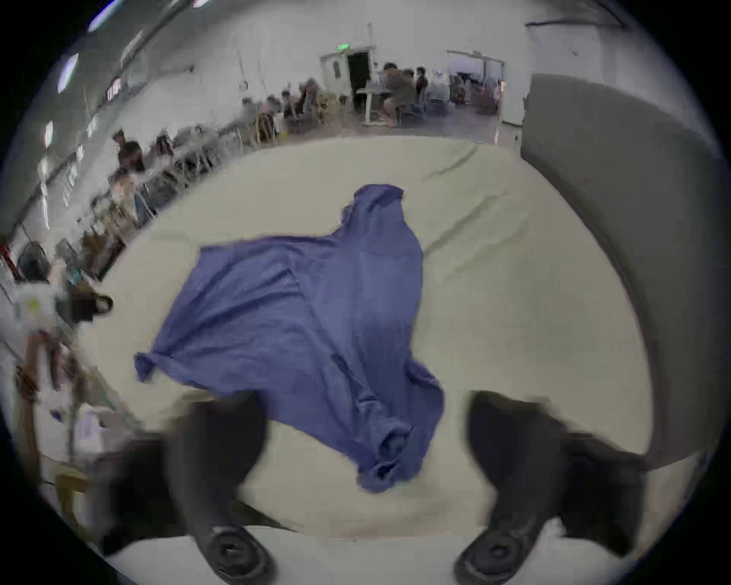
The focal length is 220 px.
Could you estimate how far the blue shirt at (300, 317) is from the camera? ~32.9 centimeters
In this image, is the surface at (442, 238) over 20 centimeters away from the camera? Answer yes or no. yes
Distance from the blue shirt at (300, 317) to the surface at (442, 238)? ~31.5 centimeters
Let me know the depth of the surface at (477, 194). ~53.5 centimeters
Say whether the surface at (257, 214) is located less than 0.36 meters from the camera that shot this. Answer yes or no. no
